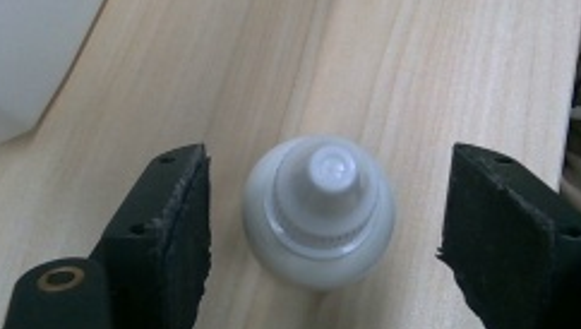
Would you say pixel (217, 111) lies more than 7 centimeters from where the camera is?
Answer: yes
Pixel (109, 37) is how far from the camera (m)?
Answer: 0.166 meters
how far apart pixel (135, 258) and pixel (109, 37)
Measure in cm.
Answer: 11.5 centimeters
